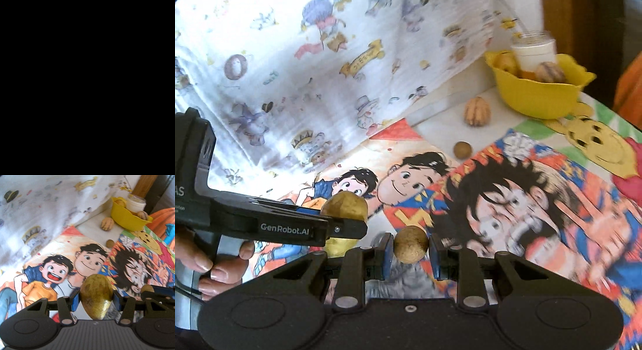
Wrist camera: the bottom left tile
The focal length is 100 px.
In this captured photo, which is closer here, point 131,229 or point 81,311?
point 81,311

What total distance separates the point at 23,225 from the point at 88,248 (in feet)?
0.662

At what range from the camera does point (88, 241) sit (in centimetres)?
30.3

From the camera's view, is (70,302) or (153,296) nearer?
(70,302)

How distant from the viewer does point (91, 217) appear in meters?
0.389

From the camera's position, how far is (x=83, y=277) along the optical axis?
229 mm

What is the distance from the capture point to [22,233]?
0.368ft

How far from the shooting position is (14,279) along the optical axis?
0.567 ft

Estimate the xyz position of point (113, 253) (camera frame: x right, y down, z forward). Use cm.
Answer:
(8.0, -2.7, 29.9)

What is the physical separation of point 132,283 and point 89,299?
17.8 cm

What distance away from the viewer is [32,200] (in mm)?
94

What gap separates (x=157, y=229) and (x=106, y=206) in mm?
518

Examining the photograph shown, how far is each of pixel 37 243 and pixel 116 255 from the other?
22.9 cm

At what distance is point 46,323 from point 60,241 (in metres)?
0.237

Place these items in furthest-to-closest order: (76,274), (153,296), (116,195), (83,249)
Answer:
(116,195), (83,249), (76,274), (153,296)

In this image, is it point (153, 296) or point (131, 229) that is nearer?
point (153, 296)

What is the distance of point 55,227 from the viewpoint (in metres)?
0.181

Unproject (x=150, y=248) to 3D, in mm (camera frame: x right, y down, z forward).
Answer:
(278, -69, 381)

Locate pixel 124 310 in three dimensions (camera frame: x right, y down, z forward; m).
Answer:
(0.030, 0.039, 0.070)

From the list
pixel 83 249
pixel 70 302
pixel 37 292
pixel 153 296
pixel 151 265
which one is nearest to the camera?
pixel 70 302

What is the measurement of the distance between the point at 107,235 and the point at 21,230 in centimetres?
29.7

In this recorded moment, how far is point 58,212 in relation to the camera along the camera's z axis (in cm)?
15.2

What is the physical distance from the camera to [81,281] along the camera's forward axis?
222 millimetres
